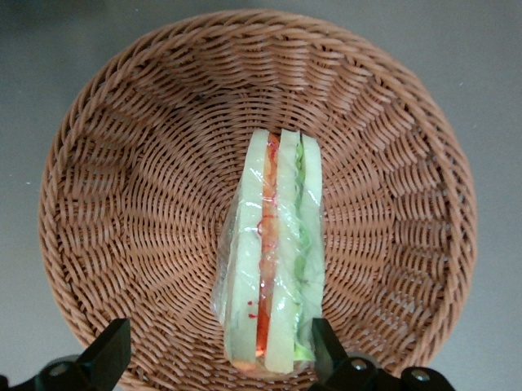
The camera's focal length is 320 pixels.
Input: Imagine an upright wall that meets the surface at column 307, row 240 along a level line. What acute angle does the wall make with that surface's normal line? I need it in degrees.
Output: 48 deg
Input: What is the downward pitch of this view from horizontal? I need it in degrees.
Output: 82 deg
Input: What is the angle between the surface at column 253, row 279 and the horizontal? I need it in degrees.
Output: 21 deg
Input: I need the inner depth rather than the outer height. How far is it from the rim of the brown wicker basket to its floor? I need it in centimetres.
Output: 4.6cm
